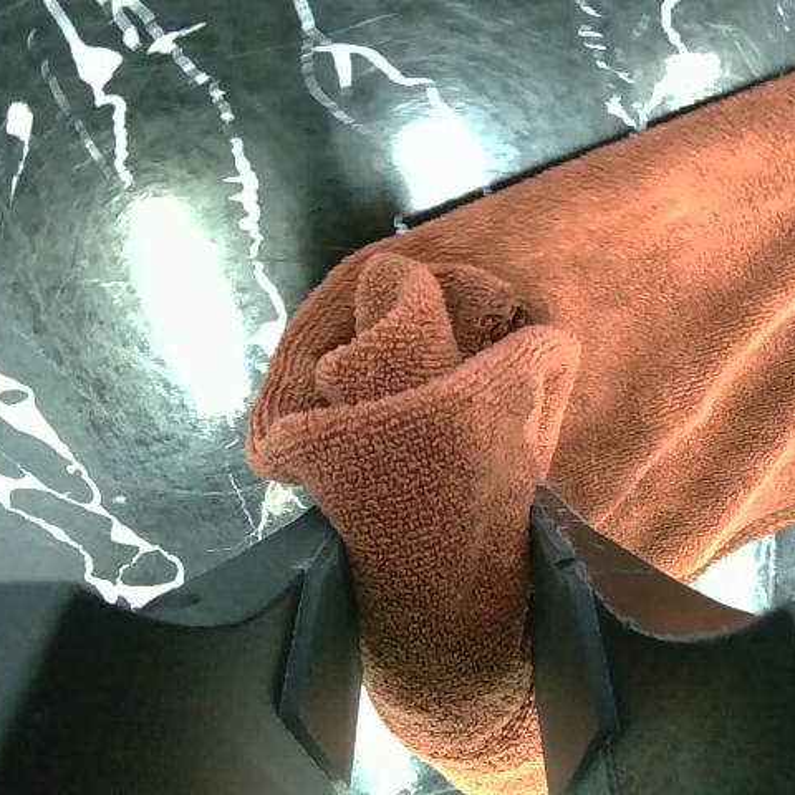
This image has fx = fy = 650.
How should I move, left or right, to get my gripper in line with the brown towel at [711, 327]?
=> right
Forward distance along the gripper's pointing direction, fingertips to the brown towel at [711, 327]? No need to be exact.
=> 2 in
